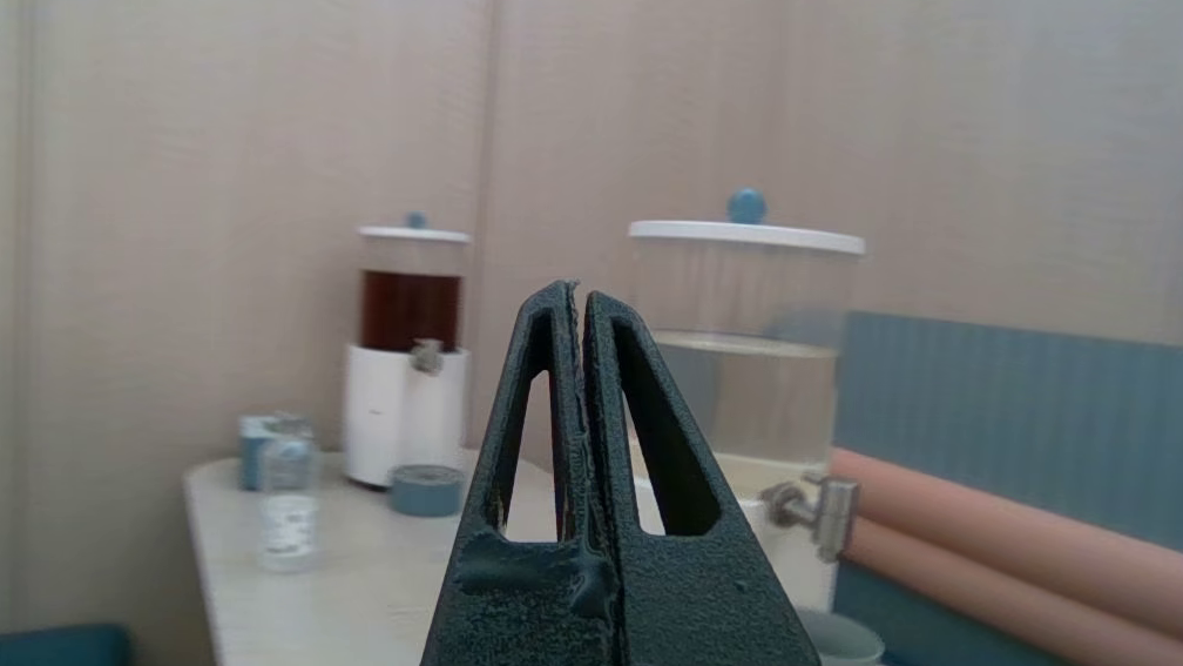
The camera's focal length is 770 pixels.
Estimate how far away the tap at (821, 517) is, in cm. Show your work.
Physical size: about 6.1 cm
Edges: (768, 505), (852, 524)
Apparent size = sqrt((852 - 768)^2 + (524 - 505)^2) = 86 px
Distance from the camera = focal length * physical size / apparent size = 770 * 6.1 / 86 = 54.6 cm
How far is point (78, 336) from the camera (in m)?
1.33
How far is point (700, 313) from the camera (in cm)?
61.4
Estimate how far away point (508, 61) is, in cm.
161.5
